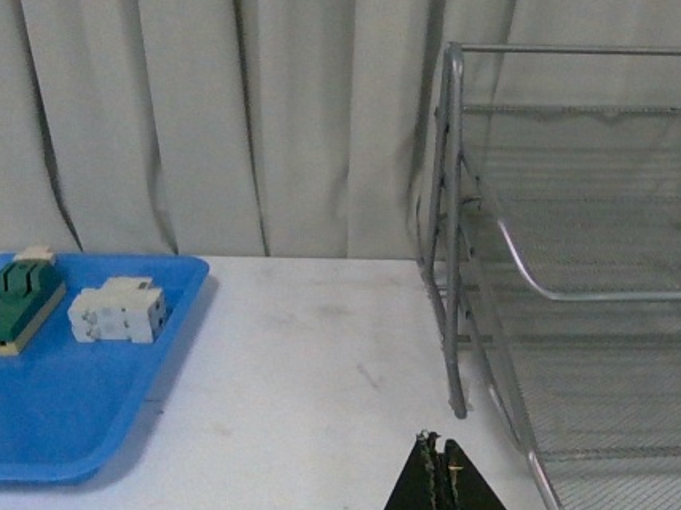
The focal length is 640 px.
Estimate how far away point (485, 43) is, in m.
0.602
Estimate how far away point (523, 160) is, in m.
0.674
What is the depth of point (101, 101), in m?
0.618
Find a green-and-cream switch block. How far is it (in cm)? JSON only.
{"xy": [13, 306], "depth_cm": 57.1}
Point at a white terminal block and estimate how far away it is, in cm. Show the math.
Pixel: (118, 313)
Edges: (69, 308), (165, 311)
Apparent size = sqrt((165 - 69)^2 + (311 - 308)^2) = 96 px
Physical size ≈ 8.1 cm
Depth = focal length * physical size / apparent size = 640 * 8.1 / 96 = 54.0 cm
